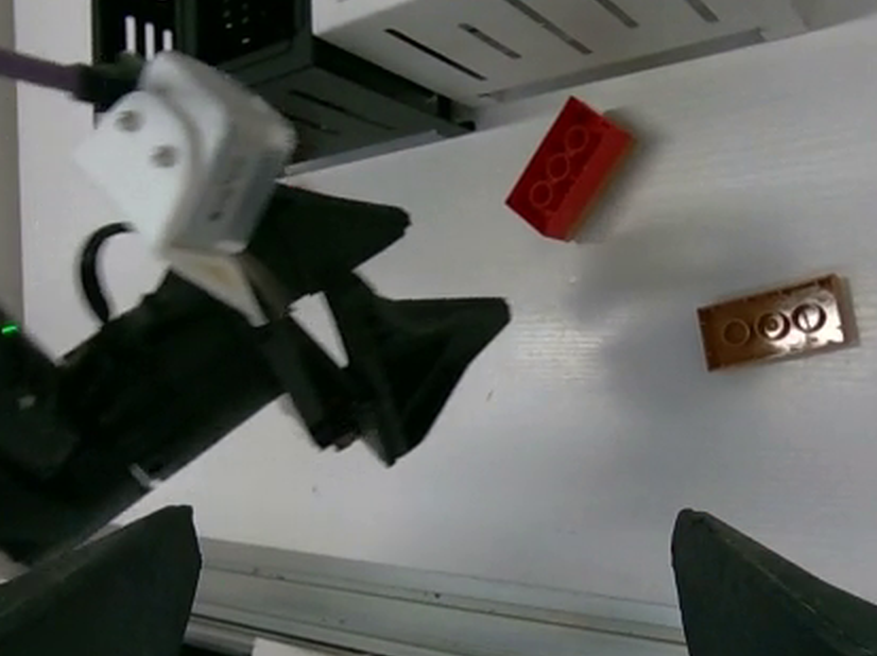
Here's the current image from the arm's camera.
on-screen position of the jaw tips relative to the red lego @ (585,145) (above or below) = below
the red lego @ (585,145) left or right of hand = right
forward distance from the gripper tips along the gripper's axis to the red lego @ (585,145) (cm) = 28.7
